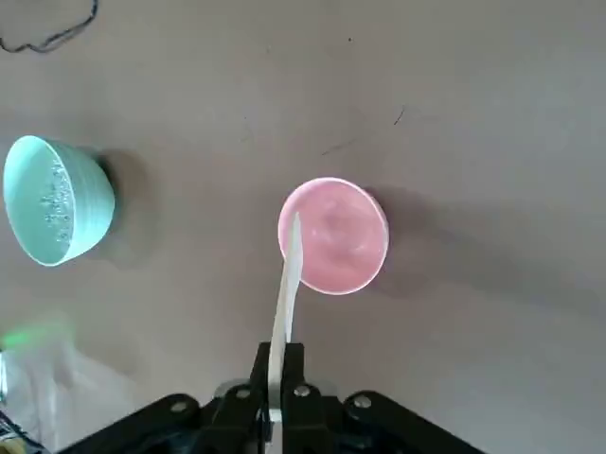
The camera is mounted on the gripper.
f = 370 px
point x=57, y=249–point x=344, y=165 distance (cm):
50.3
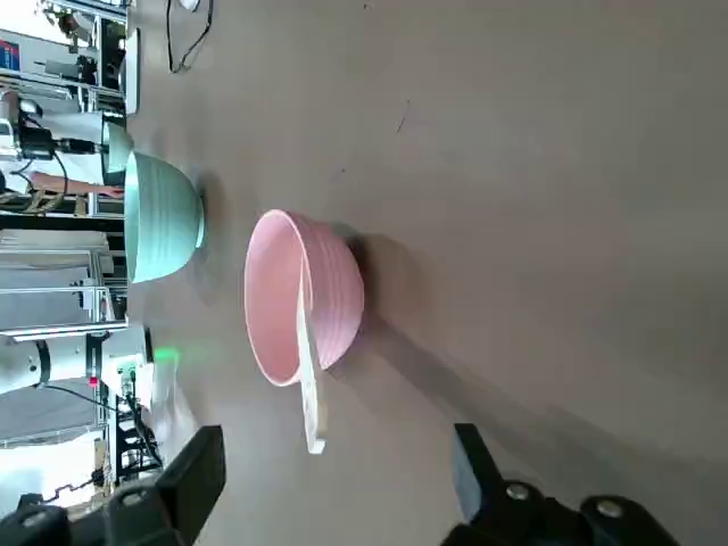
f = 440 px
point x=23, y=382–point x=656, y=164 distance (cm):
130.4
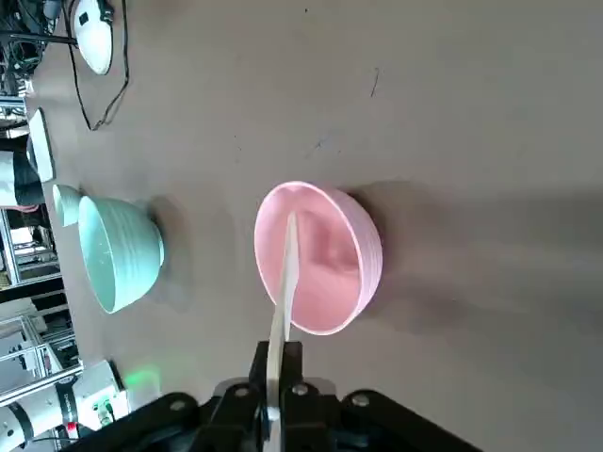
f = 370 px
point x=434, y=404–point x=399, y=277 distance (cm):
10.3
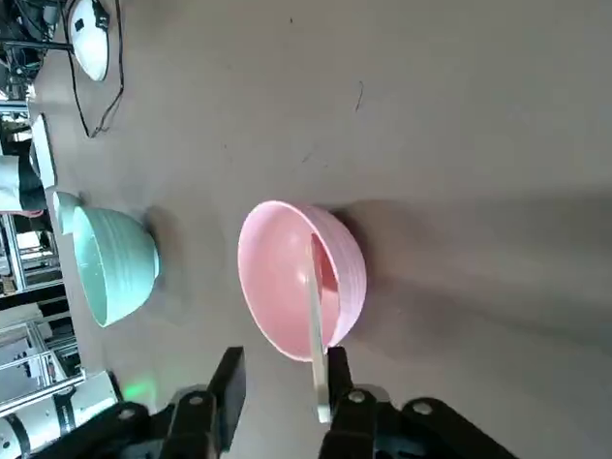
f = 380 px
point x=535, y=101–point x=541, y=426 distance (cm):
17.9
